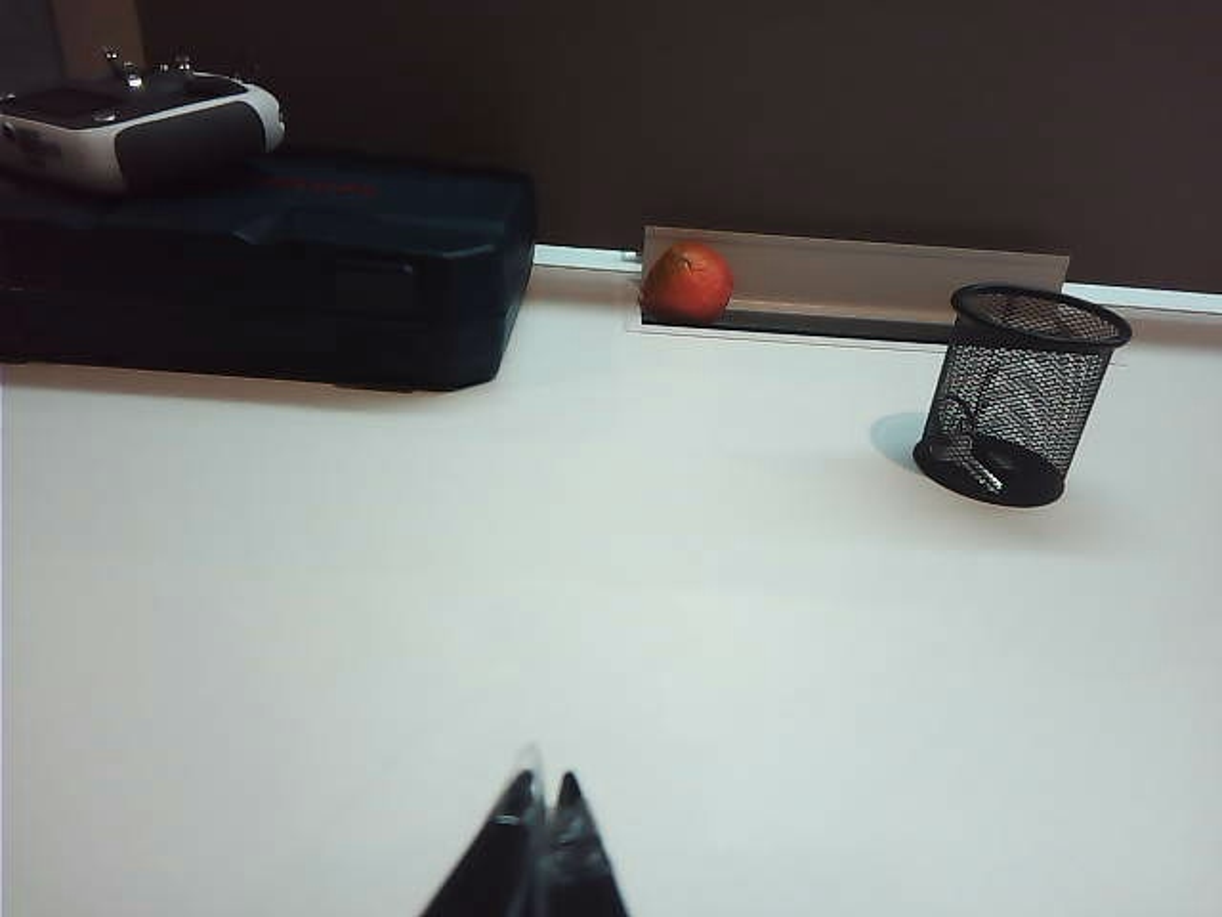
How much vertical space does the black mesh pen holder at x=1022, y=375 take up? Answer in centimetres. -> 9.5
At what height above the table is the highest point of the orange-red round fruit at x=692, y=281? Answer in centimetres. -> 4.9
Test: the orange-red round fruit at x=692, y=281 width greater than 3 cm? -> Yes.
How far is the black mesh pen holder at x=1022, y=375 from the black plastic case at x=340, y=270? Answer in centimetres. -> 38.0
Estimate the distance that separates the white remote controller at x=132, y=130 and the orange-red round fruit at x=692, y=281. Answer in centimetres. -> 38.5
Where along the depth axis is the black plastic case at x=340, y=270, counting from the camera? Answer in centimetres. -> 50.4
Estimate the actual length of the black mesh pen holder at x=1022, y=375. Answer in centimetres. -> 12.4
